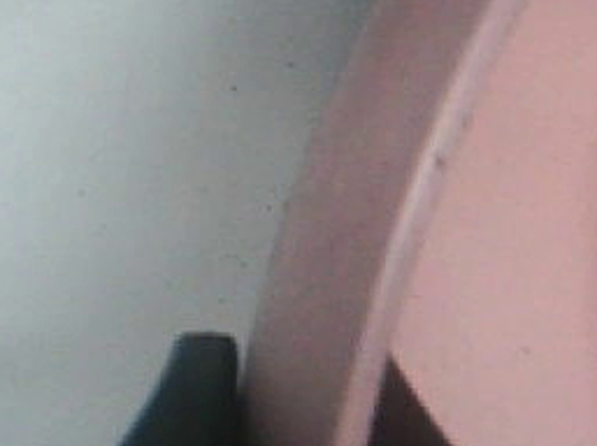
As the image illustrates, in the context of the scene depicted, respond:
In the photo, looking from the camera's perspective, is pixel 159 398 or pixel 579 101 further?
pixel 579 101

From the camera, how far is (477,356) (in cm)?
14.1

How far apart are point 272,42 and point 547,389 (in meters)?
0.084

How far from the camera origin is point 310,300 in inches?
3.81

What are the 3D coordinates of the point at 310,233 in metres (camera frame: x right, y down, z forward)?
(0.001, 0.001, 0.100)

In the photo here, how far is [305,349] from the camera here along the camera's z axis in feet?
0.313

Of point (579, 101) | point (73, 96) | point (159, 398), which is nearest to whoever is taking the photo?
point (159, 398)

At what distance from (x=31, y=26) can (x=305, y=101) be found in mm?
56

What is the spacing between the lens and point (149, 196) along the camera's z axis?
19.4 centimetres

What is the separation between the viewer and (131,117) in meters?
0.189

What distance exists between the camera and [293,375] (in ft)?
0.313

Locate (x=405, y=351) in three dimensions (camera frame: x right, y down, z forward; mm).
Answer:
(12, 14, 131)

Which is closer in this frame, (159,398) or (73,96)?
(159,398)

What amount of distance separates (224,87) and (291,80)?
0.58 inches

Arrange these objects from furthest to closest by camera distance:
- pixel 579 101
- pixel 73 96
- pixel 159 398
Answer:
pixel 73 96, pixel 579 101, pixel 159 398

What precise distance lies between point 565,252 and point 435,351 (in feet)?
0.084

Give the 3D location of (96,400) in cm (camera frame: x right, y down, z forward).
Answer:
(-3.4, 2.9, 19.6)

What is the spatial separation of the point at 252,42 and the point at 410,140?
114mm

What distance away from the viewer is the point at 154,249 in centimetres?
19.7

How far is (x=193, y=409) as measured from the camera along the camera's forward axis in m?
0.099

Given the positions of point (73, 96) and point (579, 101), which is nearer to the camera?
point (579, 101)

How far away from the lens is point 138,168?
19.2cm

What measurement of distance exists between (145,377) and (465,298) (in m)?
0.080
